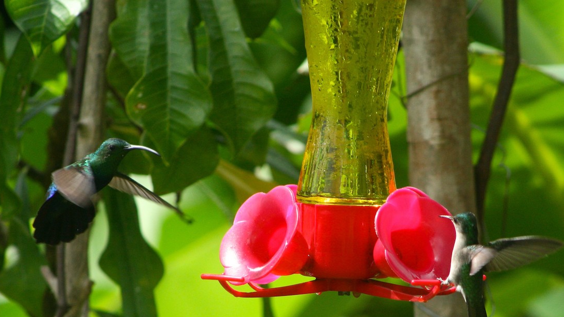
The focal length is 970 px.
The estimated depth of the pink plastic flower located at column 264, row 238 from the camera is 556 mm.
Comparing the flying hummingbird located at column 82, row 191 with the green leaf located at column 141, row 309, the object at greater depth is the green leaf.
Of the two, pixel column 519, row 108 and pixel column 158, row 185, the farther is pixel column 519, row 108.
